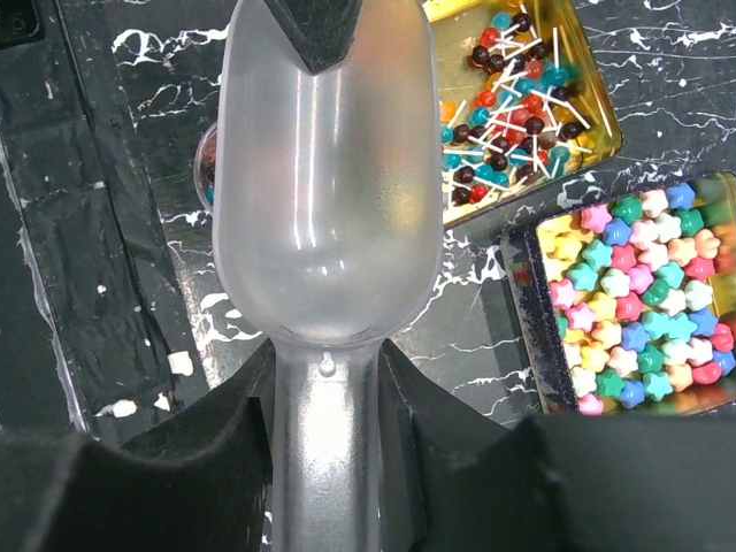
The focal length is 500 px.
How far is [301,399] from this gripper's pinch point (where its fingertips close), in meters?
0.036

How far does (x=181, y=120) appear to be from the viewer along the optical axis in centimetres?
36.6

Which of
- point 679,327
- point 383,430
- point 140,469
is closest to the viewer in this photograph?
point 140,469

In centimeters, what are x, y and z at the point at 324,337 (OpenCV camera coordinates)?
(-1.0, 1.4, 11.4)

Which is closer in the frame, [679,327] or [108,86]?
[108,86]

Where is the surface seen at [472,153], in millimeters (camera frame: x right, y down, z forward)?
(79, -94, 388)

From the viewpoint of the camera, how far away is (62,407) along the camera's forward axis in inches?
13.76

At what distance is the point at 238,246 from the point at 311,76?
0.040 m

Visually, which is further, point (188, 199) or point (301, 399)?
point (188, 199)

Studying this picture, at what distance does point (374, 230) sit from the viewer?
11.2cm

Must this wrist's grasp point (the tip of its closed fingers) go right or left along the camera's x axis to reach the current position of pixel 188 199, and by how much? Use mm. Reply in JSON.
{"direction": "left", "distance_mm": 124}

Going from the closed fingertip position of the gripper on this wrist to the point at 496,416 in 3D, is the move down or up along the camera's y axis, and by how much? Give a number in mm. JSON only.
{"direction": "down", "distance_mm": 94}

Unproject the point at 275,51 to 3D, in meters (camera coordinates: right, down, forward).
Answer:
(-0.020, -0.049, 0.107)

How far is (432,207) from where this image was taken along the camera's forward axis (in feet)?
0.387

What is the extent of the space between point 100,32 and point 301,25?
348 mm

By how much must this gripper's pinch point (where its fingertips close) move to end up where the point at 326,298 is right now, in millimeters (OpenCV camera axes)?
(2, -16, -37)

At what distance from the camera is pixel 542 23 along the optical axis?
39.3cm

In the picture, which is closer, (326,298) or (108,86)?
(326,298)

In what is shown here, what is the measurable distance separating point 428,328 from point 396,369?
0.292m

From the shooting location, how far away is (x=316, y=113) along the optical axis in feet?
0.350

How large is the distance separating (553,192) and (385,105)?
1.124ft

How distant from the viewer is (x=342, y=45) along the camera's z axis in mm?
104

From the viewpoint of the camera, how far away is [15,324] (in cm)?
34.4

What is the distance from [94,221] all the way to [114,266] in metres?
0.036

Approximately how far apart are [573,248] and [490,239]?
65 millimetres

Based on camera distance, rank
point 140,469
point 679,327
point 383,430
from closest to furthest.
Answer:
point 140,469, point 383,430, point 679,327

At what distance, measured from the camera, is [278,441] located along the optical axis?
11.0cm
